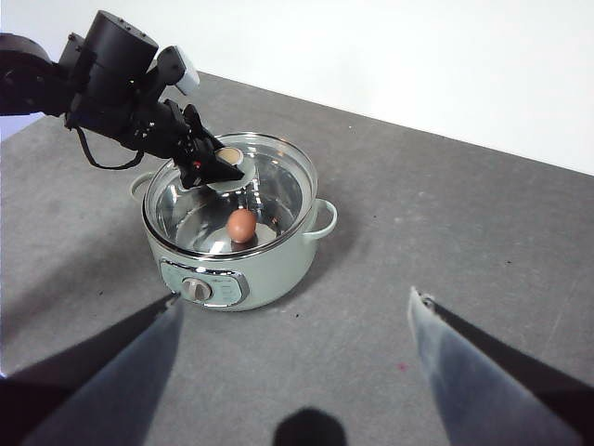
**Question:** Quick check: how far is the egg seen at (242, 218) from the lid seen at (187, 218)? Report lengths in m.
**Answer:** 0.099

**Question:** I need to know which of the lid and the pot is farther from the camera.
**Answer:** lid

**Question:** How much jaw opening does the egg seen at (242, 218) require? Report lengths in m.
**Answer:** 0.042

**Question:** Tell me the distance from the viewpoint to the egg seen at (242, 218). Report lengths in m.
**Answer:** 0.607

